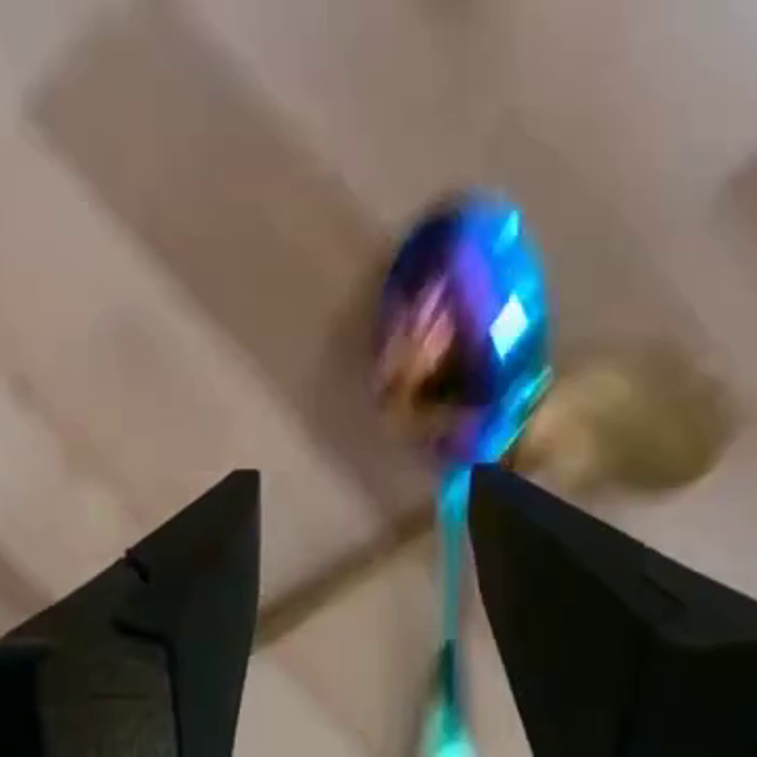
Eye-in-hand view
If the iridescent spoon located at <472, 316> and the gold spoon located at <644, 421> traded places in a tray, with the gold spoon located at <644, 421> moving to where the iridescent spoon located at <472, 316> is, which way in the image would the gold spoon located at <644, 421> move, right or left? left
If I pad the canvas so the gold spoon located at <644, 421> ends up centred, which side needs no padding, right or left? left
